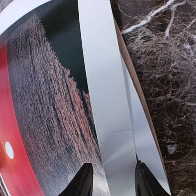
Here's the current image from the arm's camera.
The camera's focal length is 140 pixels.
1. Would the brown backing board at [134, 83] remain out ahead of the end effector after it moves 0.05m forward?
No
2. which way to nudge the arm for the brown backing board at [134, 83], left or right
Right
